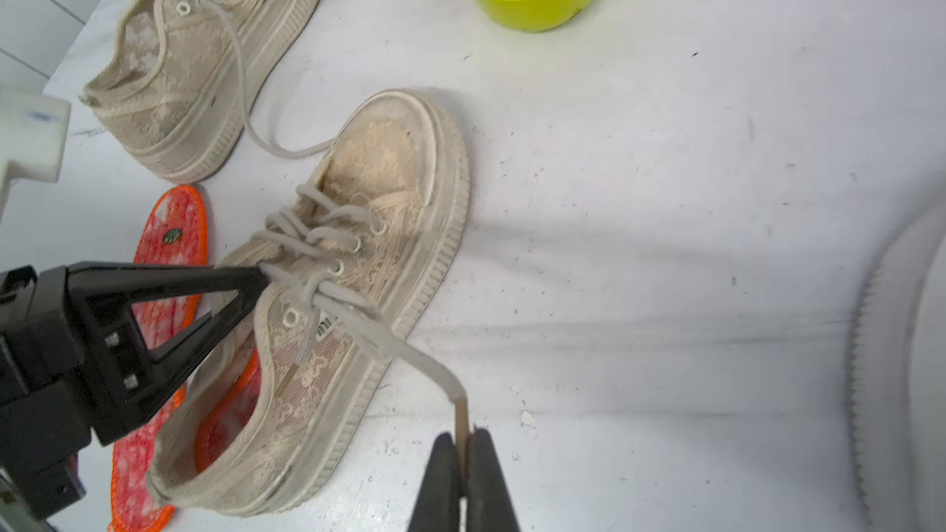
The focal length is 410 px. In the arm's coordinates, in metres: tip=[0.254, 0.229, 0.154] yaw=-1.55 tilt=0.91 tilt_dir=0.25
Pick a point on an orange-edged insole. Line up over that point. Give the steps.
Orange-edged insole: at (171, 244)
Spot straight below the gripper: (539, 433)
Offset right in the picture ≈ -0.288 m
Offset up in the picture ≈ 0.124 m
Picture right, in the arm's axes = (cos(yaw), sin(yaw)) = (cos(-1.55), sin(-1.55)) = (0.021, -1.000)
Picture up, in the arm's axes = (-sin(yaw), cos(yaw)) = (1.000, 0.021)
Move = offset right × picture right + offset up × picture up = -0.288 × (0.021, -1.000) + 0.124 × (1.000, 0.021) = (0.118, 0.291) m
Goal = tip + move = (0.254, 0.229) + (0.118, 0.291) = (0.372, 0.520) m
Distance to move = √(0.118² + 0.291²) = 0.314 m
Lined up to begin with (within 0.02 m)? 0.314 ≥ 0.02, so no
